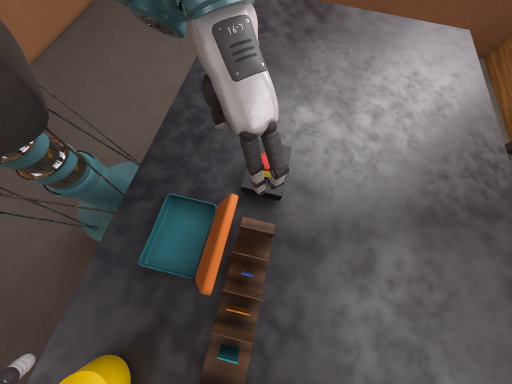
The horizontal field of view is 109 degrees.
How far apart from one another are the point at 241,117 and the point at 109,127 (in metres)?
1.703

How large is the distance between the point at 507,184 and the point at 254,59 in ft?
2.562

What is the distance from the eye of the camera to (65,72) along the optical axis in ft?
5.089

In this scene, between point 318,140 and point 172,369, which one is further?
point 318,140

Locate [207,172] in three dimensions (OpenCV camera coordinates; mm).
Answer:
(-125, -50, 469)

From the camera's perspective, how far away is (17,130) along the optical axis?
1.171ft

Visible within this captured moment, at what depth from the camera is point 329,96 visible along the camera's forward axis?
1.907 ft

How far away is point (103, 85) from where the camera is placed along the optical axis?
4.992 feet

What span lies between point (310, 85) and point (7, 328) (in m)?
1.824

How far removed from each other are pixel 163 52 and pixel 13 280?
197.4cm

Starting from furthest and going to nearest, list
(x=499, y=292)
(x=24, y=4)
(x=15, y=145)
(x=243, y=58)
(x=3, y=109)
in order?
(x=24, y=4) → (x=499, y=292) → (x=15, y=145) → (x=3, y=109) → (x=243, y=58)

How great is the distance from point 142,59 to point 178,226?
1.970 metres

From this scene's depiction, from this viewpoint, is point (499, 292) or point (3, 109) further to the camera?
point (499, 292)

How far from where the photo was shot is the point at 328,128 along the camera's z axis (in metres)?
0.537

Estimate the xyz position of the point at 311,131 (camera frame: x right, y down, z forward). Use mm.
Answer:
(162, -176, 530)

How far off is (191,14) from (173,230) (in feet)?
1.241

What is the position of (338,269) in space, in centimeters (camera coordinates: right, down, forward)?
(18.3, 17.1, 40.3)

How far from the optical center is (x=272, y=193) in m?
0.420

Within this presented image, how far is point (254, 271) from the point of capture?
0.386 metres

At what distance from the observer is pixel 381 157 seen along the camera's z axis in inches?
20.09

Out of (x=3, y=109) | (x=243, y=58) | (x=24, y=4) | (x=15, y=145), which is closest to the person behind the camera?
(x=243, y=58)

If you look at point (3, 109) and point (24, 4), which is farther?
point (24, 4)

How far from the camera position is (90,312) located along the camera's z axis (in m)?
0.354
